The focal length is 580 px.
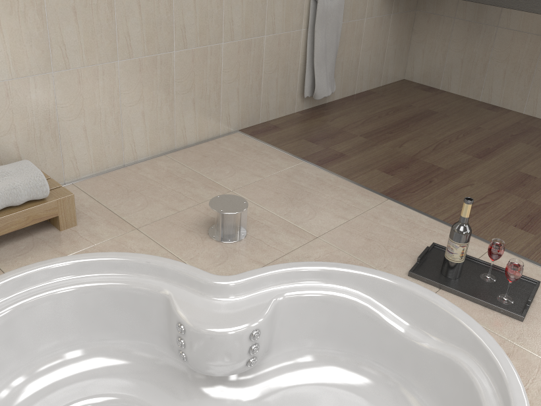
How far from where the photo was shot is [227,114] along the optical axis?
10.2 feet

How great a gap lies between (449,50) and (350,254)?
93.4 inches

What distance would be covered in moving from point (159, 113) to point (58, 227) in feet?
2.67

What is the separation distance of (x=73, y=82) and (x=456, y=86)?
8.86 feet

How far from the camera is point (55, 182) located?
2268 millimetres

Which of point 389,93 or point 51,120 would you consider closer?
point 51,120

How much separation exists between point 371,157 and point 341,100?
90 centimetres

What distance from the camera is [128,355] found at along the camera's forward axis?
2.16 metres

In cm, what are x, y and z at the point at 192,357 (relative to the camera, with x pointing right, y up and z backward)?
(-26, -51, -195)

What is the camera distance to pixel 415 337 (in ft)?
6.64

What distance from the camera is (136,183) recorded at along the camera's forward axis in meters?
2.60

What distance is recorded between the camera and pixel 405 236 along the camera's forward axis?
2351 millimetres

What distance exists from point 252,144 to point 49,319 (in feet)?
4.69

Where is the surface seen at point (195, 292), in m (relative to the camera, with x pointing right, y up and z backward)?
(-0.26, -0.31, -2.02)

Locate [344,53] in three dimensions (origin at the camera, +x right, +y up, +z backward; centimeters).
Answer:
(47, 94, -367)

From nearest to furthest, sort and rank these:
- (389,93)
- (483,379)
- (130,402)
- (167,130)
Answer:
(483,379), (130,402), (167,130), (389,93)

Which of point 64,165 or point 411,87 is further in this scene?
point 411,87

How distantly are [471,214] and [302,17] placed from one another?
4.85 feet

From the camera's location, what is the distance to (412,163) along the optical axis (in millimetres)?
2992

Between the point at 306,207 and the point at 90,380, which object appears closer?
the point at 90,380

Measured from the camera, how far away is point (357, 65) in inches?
151

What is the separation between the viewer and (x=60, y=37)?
2.28 m

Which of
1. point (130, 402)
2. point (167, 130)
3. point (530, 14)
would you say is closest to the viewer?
point (130, 402)
